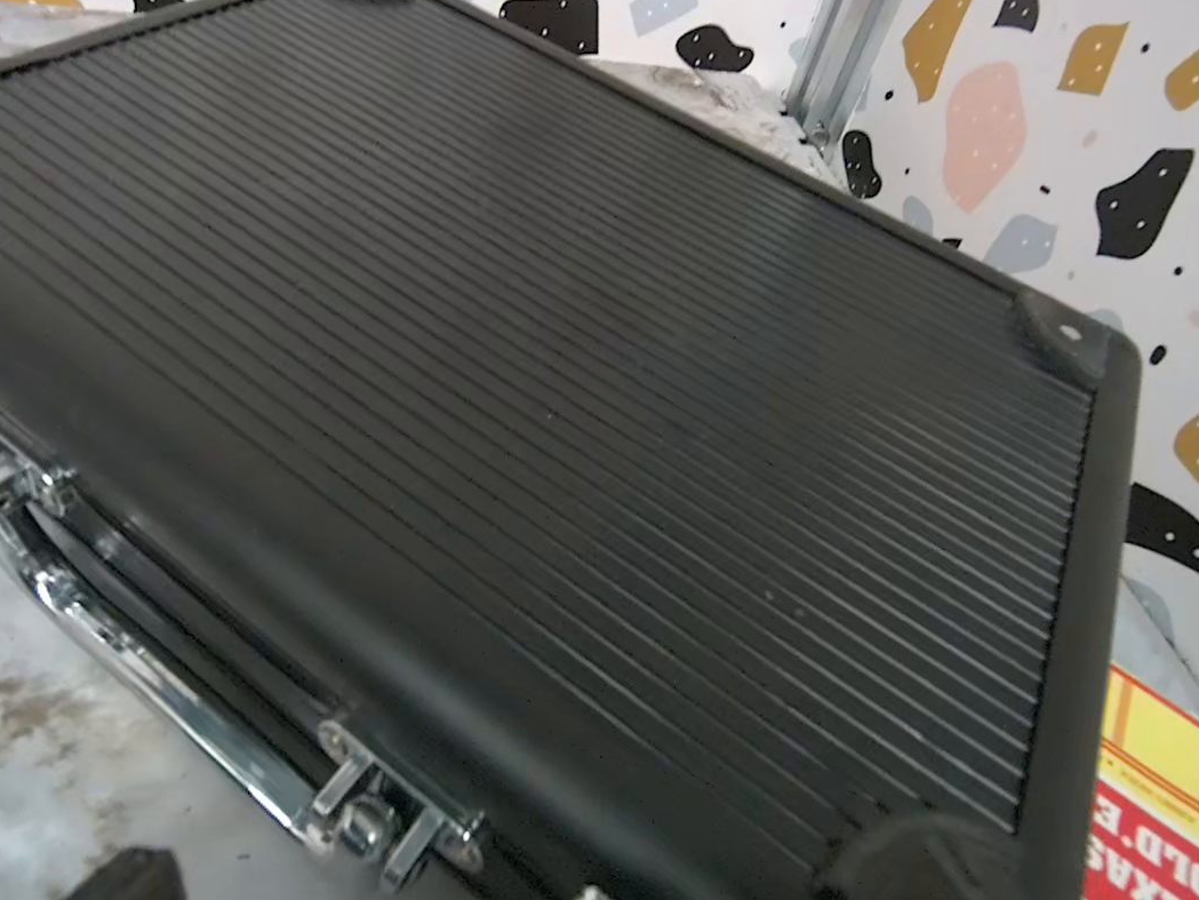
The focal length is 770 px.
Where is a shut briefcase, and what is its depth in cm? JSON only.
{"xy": [476, 429], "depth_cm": 14.8}
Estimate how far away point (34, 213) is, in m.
0.165
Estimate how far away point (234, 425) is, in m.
0.138
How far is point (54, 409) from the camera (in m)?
0.135
